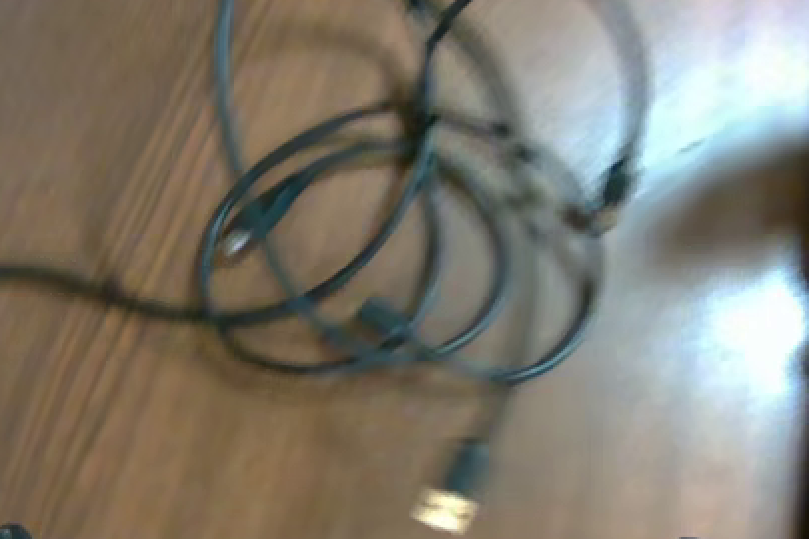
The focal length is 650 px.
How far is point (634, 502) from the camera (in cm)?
29.7
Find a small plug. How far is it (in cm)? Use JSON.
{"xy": [448, 506], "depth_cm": 29.5}
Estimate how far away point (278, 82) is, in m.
0.342
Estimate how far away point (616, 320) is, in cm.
31.7
